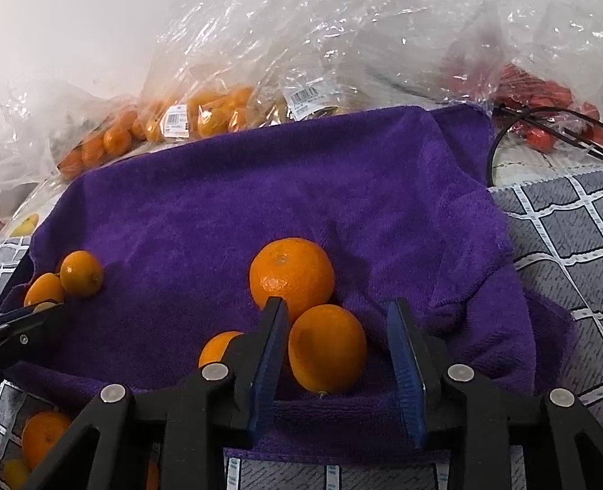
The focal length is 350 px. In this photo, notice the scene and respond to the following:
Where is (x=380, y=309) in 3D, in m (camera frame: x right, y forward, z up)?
(0.036, 0.154, -0.030)

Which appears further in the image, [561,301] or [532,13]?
[532,13]

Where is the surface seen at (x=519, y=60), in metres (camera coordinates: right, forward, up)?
(0.200, 0.239, 0.171)

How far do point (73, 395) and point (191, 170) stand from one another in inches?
7.90

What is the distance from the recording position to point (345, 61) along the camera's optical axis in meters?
0.244

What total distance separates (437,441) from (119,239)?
263 mm

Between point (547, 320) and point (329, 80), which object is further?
point (329, 80)

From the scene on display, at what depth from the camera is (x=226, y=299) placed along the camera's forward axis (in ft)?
0.603

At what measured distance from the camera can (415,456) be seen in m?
0.101

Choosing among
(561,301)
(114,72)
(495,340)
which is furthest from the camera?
(114,72)

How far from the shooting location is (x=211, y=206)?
0.253 metres

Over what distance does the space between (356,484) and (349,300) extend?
8.5 cm

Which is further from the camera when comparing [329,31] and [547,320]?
[329,31]

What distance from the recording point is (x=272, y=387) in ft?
0.278

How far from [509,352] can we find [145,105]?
450mm

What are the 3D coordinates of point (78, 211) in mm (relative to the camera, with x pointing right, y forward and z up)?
(-213, 276, 27)

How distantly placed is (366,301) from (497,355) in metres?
0.071

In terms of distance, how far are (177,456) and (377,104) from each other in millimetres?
272

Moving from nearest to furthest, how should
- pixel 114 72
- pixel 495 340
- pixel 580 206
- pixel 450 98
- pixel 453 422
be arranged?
pixel 453 422 < pixel 495 340 < pixel 580 206 < pixel 450 98 < pixel 114 72

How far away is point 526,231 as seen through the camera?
0.537ft

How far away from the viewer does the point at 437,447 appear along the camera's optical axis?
0.065m

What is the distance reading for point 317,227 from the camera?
0.204 meters

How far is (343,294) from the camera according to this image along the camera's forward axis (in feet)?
0.540
